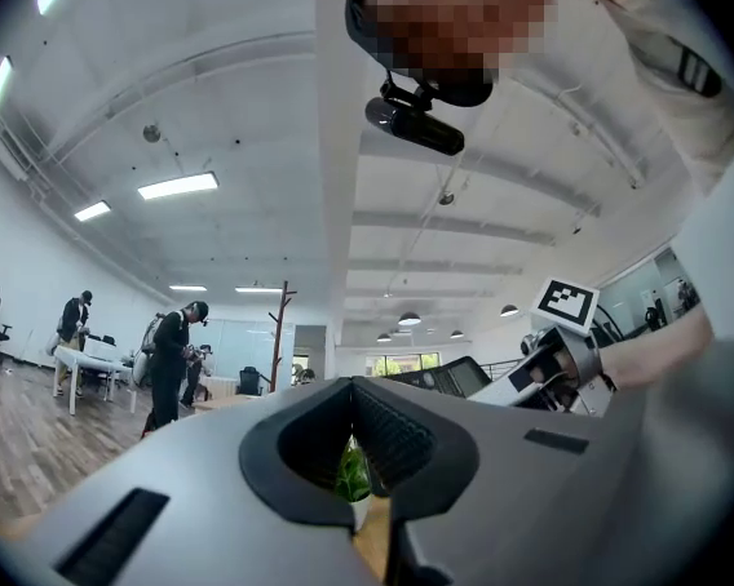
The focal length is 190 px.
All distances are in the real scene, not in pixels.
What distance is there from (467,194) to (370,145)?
2052 mm

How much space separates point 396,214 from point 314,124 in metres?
2.221

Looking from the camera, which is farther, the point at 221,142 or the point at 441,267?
the point at 441,267

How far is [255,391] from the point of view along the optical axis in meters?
4.515

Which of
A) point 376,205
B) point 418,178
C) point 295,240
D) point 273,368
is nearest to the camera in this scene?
point 273,368

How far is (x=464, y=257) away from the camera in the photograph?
5132 mm

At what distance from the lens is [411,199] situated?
3312mm

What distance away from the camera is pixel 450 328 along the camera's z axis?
295.88 inches

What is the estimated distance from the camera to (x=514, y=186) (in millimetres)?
2871

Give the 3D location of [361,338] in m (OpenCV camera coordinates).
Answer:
(-0.211, 1.758, 7.362)

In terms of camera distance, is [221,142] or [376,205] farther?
[376,205]

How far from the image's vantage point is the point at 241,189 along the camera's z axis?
2.656m

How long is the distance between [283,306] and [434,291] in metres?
5.984

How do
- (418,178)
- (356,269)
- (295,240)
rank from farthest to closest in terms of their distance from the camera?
(356,269)
(295,240)
(418,178)

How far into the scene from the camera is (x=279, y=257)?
467.8cm

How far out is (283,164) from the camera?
2401mm

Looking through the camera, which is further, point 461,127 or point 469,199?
point 469,199

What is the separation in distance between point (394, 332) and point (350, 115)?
726.3 centimetres

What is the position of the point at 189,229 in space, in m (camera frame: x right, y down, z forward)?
(-3.980, -1.425, 3.254)

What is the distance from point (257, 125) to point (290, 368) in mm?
5577

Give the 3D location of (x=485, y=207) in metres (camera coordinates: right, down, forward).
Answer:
(2.408, -1.699, 3.447)

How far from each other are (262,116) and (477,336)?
28.872 ft

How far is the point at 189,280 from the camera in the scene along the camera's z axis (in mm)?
4871
